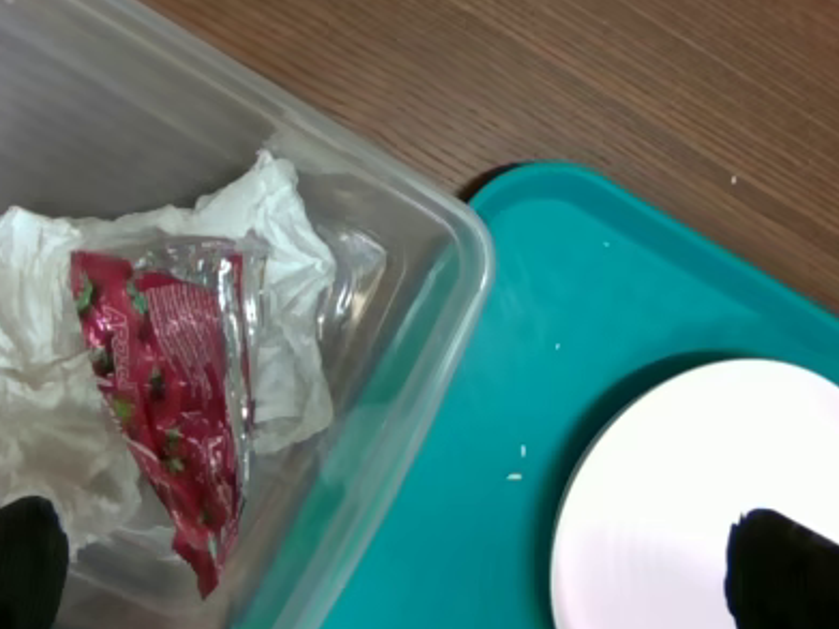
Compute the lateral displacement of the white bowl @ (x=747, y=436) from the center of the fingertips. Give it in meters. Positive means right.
+0.170

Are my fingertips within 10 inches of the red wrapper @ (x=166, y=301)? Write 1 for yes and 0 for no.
1

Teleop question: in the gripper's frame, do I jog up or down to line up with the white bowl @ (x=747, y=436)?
down

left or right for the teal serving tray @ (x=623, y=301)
right

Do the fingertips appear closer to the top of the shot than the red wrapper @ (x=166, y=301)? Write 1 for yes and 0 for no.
0

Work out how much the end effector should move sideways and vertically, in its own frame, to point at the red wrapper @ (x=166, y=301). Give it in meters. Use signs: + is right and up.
[-0.079, -0.035]

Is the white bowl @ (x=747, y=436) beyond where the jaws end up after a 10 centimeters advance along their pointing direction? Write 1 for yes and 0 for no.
1

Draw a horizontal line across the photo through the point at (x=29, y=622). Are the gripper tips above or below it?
above

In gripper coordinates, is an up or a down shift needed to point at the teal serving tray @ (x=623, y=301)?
down

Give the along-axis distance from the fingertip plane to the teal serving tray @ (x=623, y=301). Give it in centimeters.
22.3

